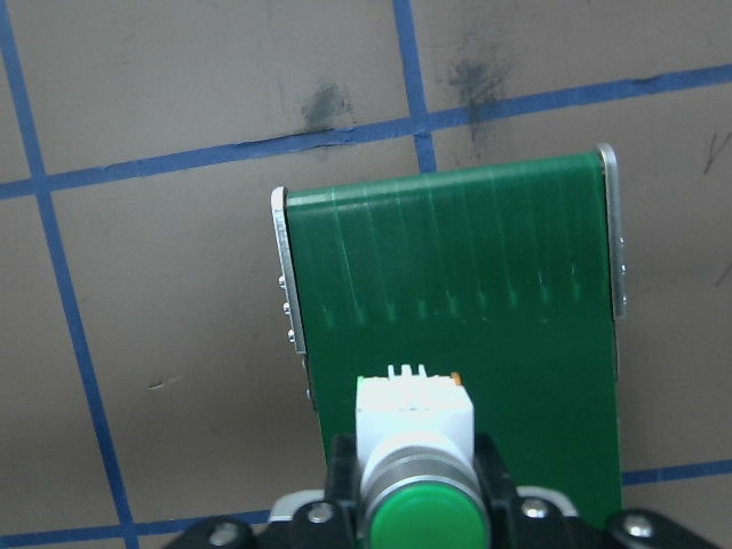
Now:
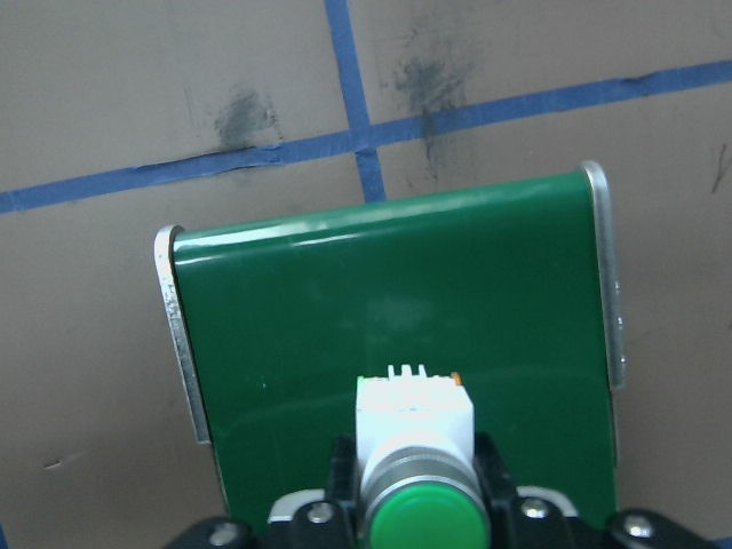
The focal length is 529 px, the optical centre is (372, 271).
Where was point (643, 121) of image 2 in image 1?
[649, 114]
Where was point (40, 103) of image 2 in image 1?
[162, 90]
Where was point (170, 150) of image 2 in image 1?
[265, 130]
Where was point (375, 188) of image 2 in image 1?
[429, 164]
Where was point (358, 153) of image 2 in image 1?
[416, 136]
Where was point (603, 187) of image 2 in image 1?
[613, 162]
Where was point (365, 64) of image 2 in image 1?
[424, 64]
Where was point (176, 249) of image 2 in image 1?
[288, 205]
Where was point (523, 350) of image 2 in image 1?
[548, 287]
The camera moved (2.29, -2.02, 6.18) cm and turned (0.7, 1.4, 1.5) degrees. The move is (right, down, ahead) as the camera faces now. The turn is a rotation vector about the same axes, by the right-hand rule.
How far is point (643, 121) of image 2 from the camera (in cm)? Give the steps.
Match in image 1: (649, 114)
Lens distortion: small
With the camera's turn undone = (649, 114) rotated by (-0.7, -1.4, -1.5) degrees = (628, 116)
Parallax in x = 628 − 643 = -15 px
Pixels from centre = 628 − 372 = 256 px
Depth = (focal length × move right − pixels from centre × move ahead) ÷ parallax = (529 × 2.29 − 256 × 6.18) ÷ (-15) = (1211.41 − 1582.08) ÷ (-15) = -370.67 ÷ (-15) = 24.7 cm
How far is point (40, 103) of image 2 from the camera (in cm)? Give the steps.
Match in image 1: (162, 90)
Lens distortion: small
With the camera's turn undone = (162, 90) rotated by (-0.7, -1.4, -1.5) degrees = (143, 101)
Parallax in x = 143 − 40 = 103 px
Pixels from centre = 143 − 372 = -229 px
Depth = (focal length × move right − pixels from centre × move ahead) ÷ parallax = (529 × 2.29 − (-229) × 6.18) ÷ 103 = (1211.41 − (-1415.22)) ÷ 103 = 2626.63 ÷ 103 = 25.5 cm
